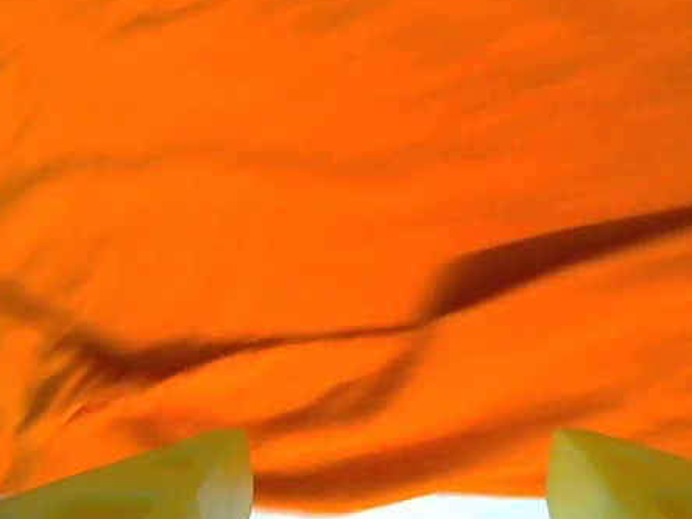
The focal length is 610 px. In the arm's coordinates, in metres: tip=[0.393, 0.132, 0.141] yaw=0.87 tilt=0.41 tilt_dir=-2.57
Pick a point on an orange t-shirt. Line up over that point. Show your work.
Orange t-shirt: pixel (391, 164)
Going straight down, the gripper lands at: (542, 214)
Offset right in the picture ≈ -0.054 m
Offset up in the picture ≈ 0.013 m
Picture right, in the arm's axes = (cos(yaw), sin(yaw)) = (cos(0.87), sin(0.87)) = (0.645, 0.764)
Picture up, in the arm's axes = (-sin(yaw), cos(yaw)) = (-0.764, 0.645)
Move = offset right * picture right + offset up * picture up = -0.054 * (0.645, 0.764) + 0.013 * (-0.764, 0.645) = (-0.045, -0.033) m
New position = tip + move = (0.393, 0.132) + (-0.045, -0.033) = (0.348, 0.099) m
Distance to move = sqrt((-0.045)^2 + (-0.033)^2) = 0.056 m
Lined up before the move (within 0.02 m)? 0.056 >= 0.02, so no
